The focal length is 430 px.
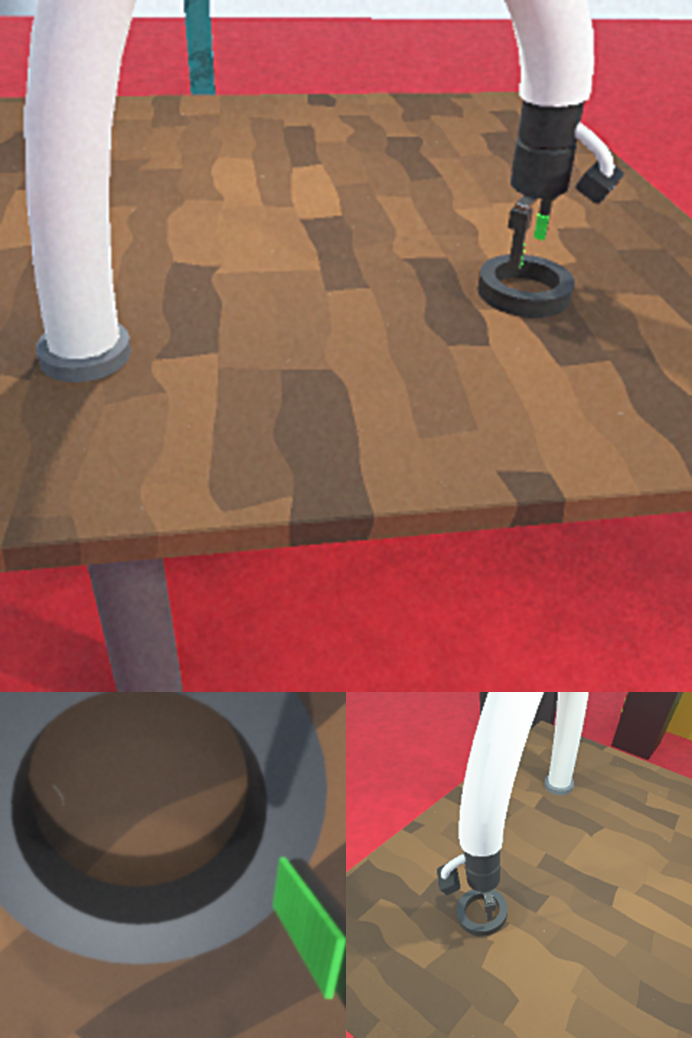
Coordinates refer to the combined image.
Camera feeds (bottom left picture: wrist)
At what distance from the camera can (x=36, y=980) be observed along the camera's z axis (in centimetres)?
18.7

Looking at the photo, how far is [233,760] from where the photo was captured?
147 mm

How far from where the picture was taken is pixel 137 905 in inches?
6.18

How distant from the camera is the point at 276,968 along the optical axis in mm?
193

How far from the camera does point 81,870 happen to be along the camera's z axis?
163mm
